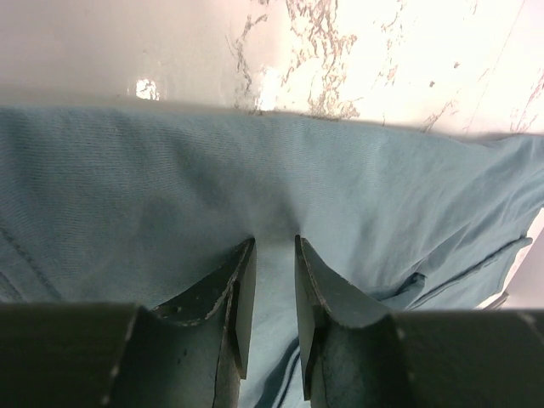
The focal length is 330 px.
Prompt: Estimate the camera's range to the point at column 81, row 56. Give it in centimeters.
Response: 8.5cm

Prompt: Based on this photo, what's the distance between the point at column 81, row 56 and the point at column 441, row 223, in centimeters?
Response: 28.2cm

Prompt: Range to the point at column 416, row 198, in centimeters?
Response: 23.3cm

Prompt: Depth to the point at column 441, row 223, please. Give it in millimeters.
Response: 284mm

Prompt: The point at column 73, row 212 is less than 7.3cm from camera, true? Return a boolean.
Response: false

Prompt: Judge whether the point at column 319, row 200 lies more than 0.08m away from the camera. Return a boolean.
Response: true

